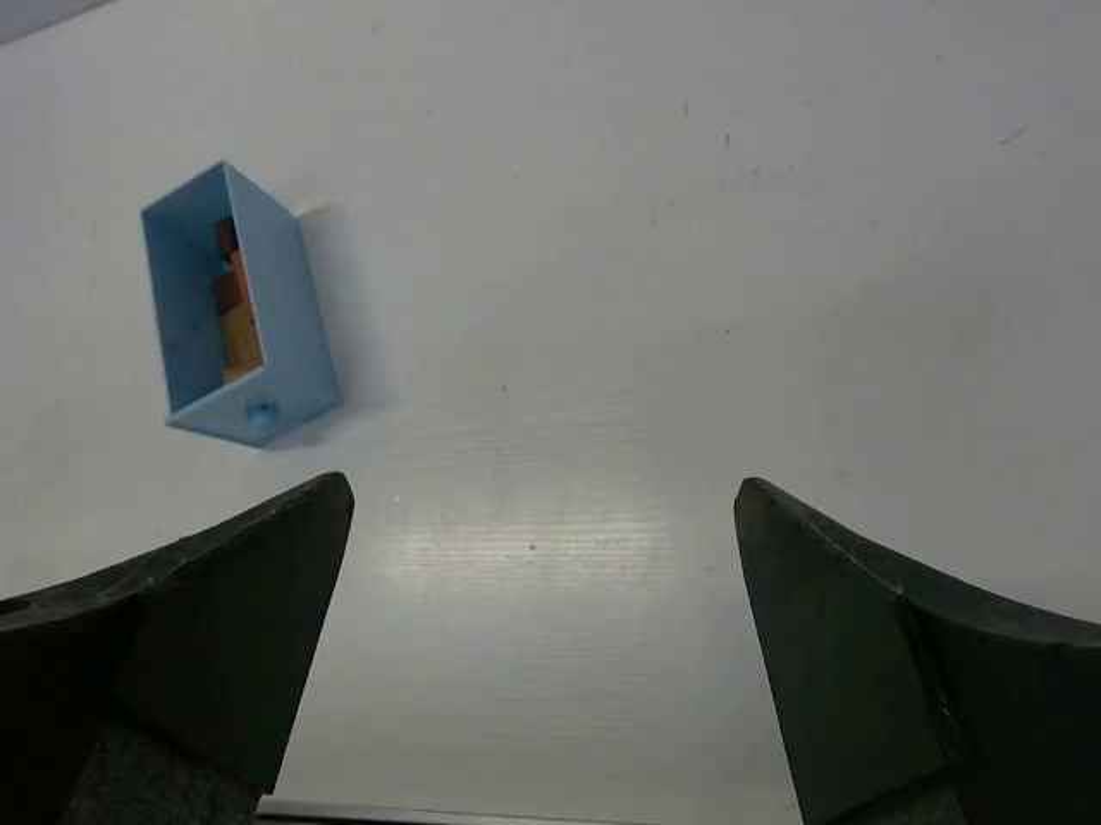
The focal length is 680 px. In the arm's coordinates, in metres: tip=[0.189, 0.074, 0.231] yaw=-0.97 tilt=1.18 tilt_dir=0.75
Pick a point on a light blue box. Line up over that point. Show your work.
Light blue box: at (284, 394)
Where the gripper would land: (703, 556)
Error right in the image ≈ -0.240 m
Error up in the image ≈ 0.098 m
Image right, in the arm's axes = (cos(yaw), sin(yaw)) = (cos(-0.97), sin(-0.97)) = (0.565, -0.825)
Image up, in the arm's axes = (-sin(yaw), cos(yaw)) = (0.825, 0.565)
Move = error right × image right + error up × image up = -0.240 × (0.565, -0.825) + 0.098 × (0.825, 0.565) = (-0.055, 0.253) m
Goal = tip + move = (0.189, 0.074) + (-0.055, 0.253) = (0.134, 0.327) m
Distance to move = √((-0.055)² + 0.253²) = 0.259 m
Lined up already (within 0.02 m)? 0.259 ≥ 0.02, so no
